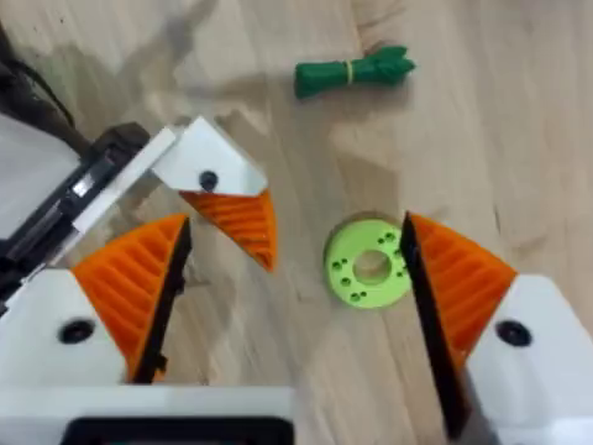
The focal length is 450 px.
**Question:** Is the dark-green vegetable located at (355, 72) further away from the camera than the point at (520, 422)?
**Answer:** Yes

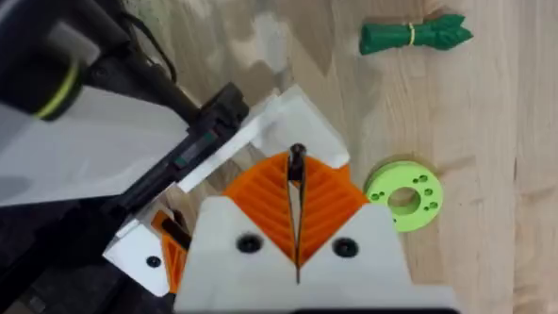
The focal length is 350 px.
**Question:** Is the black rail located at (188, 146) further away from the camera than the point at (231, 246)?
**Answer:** Yes

